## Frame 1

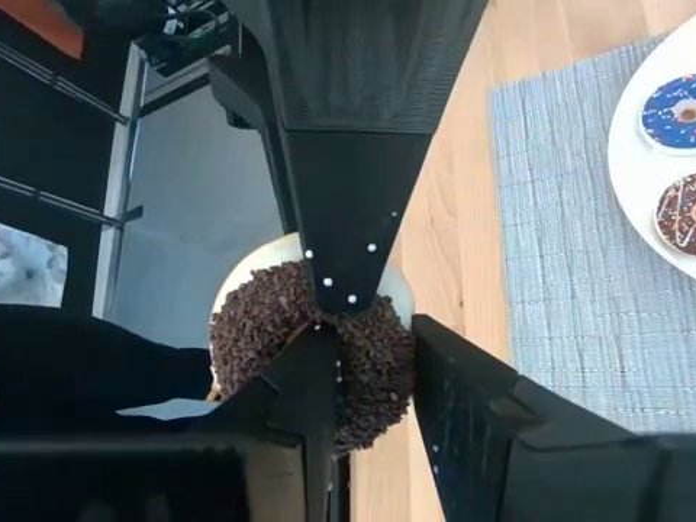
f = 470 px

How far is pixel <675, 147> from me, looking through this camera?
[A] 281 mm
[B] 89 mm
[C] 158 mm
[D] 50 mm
A
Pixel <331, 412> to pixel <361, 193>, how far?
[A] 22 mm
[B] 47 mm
B
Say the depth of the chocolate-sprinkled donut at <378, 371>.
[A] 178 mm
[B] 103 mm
B
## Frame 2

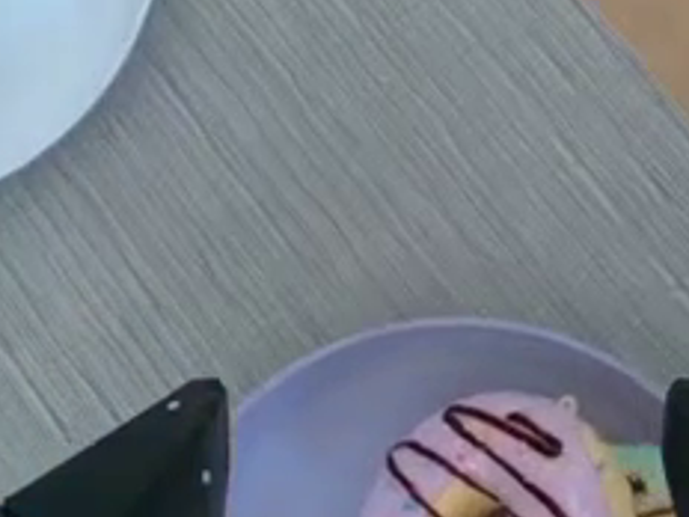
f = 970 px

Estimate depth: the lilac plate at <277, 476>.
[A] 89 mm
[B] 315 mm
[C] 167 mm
B
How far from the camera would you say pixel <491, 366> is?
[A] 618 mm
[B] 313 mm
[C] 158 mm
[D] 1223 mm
B
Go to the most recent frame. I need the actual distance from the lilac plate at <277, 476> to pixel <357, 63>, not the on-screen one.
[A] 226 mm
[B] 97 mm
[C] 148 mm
C
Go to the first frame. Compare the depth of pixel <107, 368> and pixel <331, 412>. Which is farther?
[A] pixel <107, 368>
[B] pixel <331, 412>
A
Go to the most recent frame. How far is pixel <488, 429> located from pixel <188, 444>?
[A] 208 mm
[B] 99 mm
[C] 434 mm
A
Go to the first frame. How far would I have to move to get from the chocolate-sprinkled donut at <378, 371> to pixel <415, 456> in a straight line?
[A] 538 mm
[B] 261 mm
B
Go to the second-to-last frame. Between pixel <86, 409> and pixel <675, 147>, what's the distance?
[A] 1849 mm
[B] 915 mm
B
